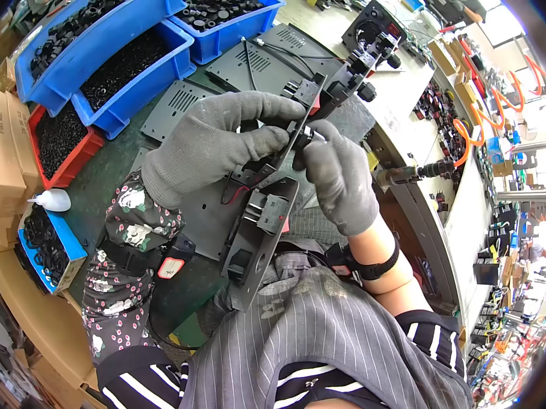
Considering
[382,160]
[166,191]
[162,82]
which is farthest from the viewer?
[382,160]

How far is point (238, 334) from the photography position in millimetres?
198

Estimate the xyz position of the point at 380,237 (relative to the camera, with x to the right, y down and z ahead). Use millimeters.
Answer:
(132, 39, 231)

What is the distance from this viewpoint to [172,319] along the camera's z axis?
0.916 feet

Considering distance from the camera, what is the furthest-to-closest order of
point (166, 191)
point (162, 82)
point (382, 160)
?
1. point (382, 160)
2. point (162, 82)
3. point (166, 191)

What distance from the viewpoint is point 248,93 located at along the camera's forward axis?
0.490 feet

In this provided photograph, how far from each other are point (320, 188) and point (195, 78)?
29.5cm

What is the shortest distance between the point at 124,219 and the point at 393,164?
0.527 m

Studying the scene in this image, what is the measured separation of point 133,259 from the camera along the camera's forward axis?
0.549ft

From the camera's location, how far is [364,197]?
0.653 feet

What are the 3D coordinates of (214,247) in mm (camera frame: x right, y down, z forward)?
(-86, 63, 297)

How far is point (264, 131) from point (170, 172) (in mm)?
81

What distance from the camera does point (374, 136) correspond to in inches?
17.00

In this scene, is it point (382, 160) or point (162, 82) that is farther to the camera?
point (382, 160)

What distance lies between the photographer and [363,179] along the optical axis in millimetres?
191

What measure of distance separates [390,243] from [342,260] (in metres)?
0.077

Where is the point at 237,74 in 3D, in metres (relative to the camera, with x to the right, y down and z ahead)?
(-0.057, -0.225, 0.307)

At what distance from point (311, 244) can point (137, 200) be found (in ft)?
1.184

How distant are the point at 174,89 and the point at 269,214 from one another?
0.283m

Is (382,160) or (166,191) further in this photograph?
(382,160)

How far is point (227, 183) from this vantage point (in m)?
0.291

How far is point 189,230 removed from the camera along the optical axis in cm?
28.8
